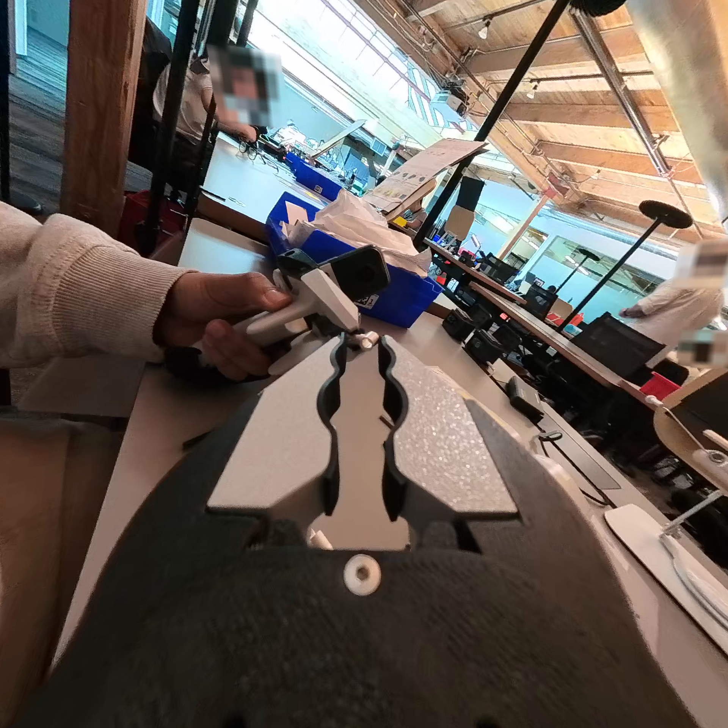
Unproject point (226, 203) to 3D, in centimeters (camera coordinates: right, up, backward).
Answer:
(-25.7, 30.0, -57.2)

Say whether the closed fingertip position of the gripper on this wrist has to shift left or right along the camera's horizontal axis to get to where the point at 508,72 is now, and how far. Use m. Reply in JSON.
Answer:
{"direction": "right", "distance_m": 2.191}

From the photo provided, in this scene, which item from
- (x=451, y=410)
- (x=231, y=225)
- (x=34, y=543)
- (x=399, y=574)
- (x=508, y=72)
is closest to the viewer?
(x=399, y=574)

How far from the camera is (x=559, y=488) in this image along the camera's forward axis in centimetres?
6.8

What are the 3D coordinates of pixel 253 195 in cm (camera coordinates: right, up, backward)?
(-27.4, 41.5, -75.4)

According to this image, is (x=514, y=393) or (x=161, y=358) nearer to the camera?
(x=161, y=358)

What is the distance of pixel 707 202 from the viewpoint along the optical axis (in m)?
4.382

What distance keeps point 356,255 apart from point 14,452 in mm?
296

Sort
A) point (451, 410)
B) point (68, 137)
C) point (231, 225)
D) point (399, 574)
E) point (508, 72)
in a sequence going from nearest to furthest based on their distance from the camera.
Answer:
point (399, 574) < point (451, 410) < point (231, 225) < point (68, 137) < point (508, 72)

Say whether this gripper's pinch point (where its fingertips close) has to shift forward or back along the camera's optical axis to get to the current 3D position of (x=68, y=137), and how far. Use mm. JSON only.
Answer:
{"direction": "forward", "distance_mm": 1076}

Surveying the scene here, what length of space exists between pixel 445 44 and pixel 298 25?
89.29 inches

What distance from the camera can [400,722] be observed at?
0.037 metres

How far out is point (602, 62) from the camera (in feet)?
10.098

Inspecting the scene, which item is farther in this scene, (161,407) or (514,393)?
(514,393)

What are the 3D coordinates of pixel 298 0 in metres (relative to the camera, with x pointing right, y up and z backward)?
(-0.969, 5.357, -4.497)

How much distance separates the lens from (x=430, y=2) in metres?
4.136

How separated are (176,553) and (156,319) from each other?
8.80 inches

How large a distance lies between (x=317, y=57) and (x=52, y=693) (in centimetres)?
696.6

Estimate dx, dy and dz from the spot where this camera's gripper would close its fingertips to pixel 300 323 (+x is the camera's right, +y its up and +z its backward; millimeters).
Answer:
(-49, 17, -85)

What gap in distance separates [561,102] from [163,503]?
23.475 ft

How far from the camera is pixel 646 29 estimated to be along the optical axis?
196.9 cm

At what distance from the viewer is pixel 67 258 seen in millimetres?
203

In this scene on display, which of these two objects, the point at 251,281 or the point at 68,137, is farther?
the point at 68,137

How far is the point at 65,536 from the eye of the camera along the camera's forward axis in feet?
0.629

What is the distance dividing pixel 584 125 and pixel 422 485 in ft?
21.501

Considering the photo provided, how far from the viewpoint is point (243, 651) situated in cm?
4.2

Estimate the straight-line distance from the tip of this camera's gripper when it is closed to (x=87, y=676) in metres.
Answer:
0.130
